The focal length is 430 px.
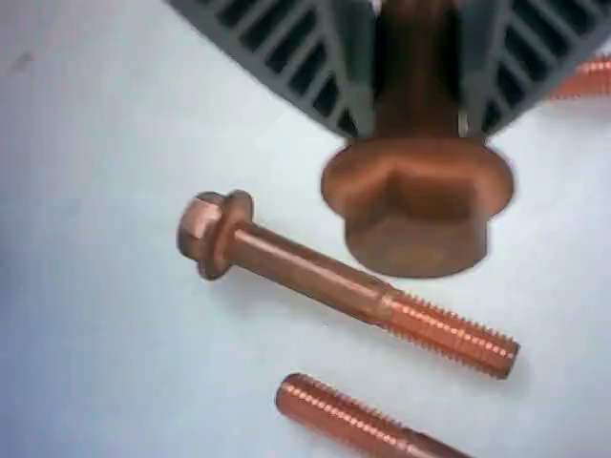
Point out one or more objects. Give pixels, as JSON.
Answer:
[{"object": "loose bolt", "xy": [326, 281]}, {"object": "held bolt", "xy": [415, 205]}]

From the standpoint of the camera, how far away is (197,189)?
204 mm
